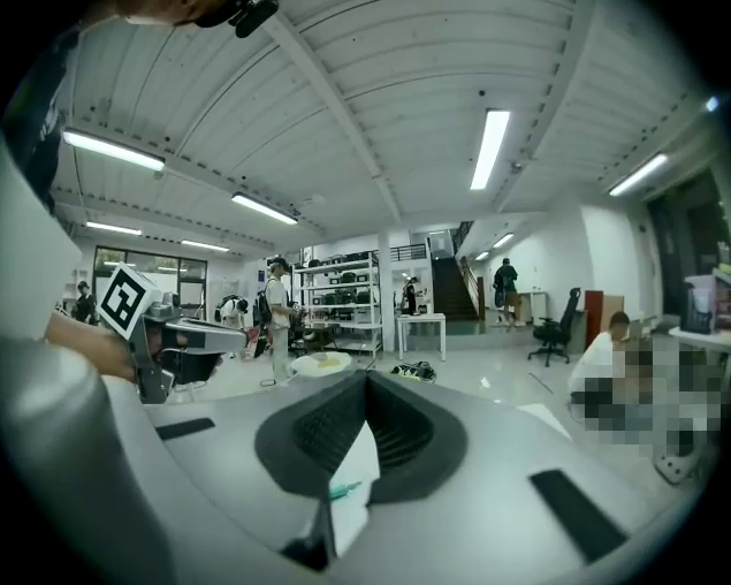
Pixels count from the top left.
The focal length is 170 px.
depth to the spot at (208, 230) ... 10.5 feet.
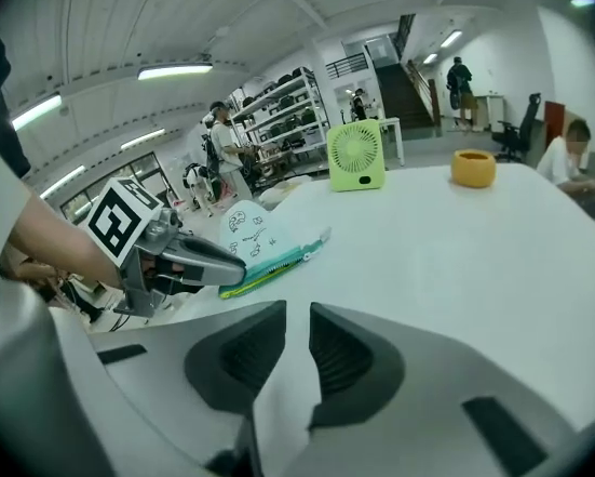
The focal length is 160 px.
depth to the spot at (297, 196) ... 1.5 feet.
